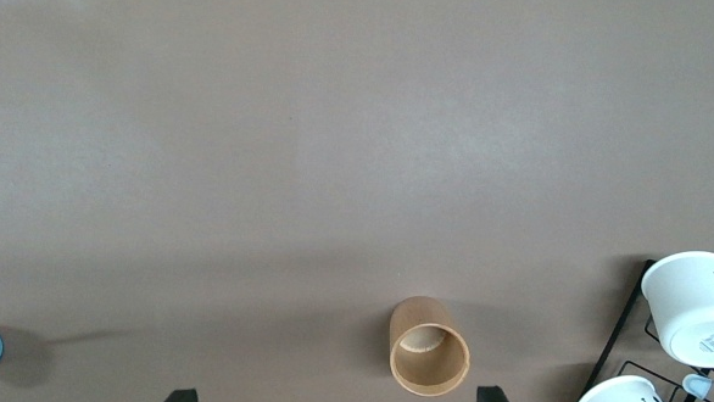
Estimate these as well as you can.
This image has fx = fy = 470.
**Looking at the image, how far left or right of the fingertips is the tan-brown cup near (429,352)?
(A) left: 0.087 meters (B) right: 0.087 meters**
B

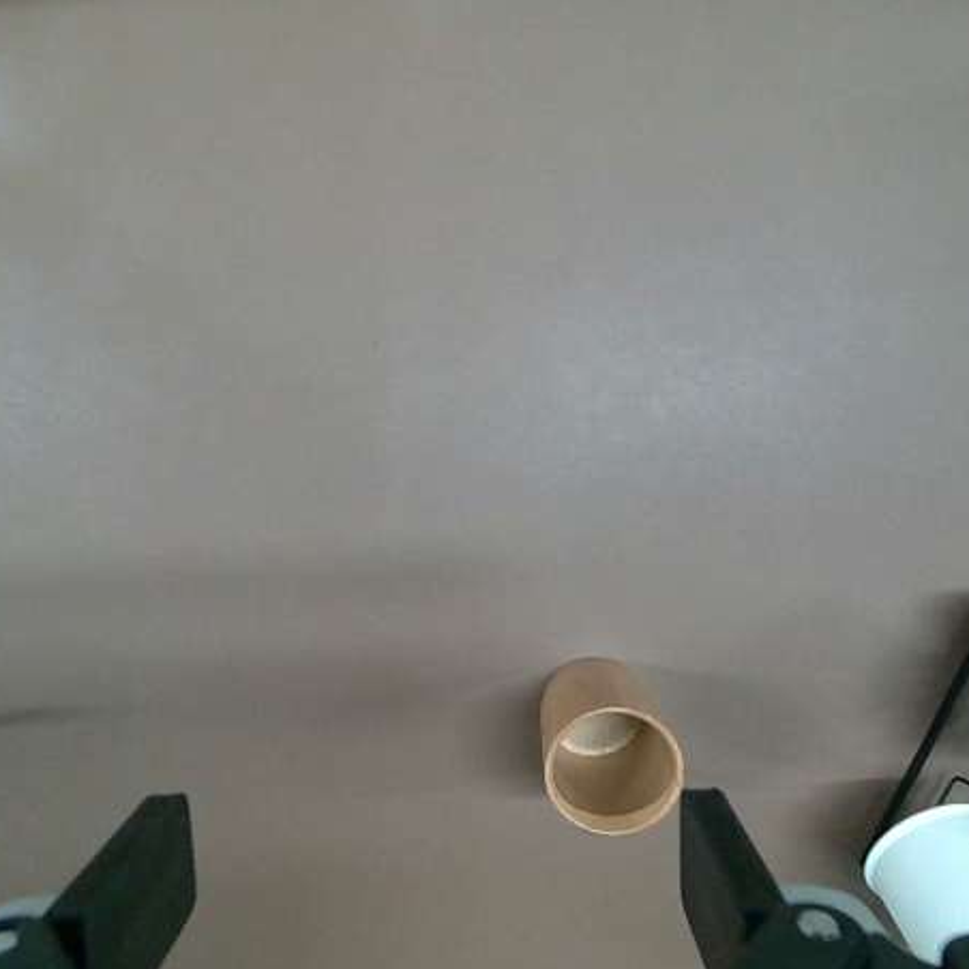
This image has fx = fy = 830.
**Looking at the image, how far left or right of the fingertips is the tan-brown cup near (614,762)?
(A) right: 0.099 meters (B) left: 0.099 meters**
A

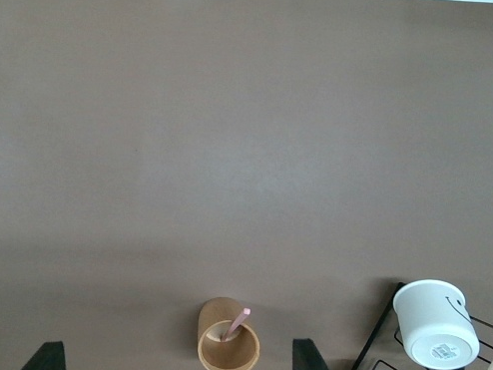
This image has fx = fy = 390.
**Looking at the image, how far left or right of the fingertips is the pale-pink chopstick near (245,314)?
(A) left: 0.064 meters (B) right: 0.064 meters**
B

